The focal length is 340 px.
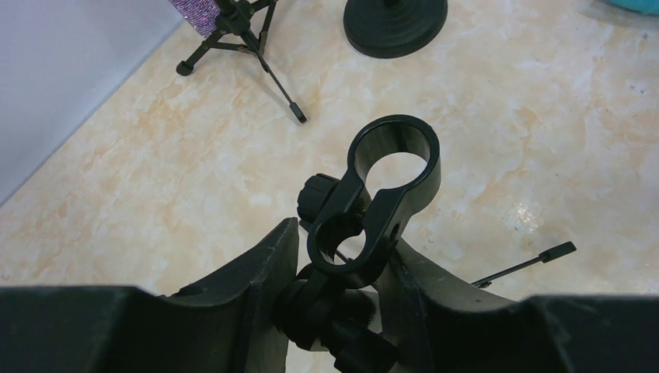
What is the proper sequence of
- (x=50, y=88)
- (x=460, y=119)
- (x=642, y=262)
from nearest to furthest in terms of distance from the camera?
(x=642, y=262) → (x=460, y=119) → (x=50, y=88)

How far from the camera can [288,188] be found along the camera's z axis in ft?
1.101

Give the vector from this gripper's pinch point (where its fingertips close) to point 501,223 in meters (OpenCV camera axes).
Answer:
(0.135, 0.011, 0.122)

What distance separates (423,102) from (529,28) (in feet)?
0.397

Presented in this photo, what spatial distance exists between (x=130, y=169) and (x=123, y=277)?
13.0cm

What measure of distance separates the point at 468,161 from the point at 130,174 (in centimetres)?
38.0

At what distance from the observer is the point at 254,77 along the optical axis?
0.393 meters

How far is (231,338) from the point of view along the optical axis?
58 millimetres

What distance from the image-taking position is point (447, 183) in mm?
293

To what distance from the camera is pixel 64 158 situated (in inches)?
17.58

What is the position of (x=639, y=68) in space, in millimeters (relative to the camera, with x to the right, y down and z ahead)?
(253, -98, 276)

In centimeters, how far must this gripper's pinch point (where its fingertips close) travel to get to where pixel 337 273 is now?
5.3

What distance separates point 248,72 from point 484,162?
0.923 feet

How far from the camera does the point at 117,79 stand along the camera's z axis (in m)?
0.472

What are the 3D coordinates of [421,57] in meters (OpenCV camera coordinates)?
(0.088, -0.130, 0.338)

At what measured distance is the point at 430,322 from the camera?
0.199 ft

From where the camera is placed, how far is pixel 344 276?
97mm

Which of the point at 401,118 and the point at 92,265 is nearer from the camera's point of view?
the point at 401,118

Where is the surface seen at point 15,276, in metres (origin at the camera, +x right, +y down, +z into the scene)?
(-0.389, 0.109, 0.405)

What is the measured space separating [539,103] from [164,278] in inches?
15.61

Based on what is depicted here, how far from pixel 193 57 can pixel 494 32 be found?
0.333m

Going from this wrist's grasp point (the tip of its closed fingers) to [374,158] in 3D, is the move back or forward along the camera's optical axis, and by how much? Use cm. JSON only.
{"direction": "back", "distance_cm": 2.1}

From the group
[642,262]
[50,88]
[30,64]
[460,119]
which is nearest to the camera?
[642,262]

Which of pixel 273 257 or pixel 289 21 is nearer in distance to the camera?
pixel 273 257

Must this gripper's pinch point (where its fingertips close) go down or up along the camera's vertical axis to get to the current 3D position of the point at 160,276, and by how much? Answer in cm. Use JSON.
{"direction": "down", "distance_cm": 7.4}

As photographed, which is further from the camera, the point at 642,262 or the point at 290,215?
the point at 290,215

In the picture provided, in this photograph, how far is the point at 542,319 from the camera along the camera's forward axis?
0.108ft
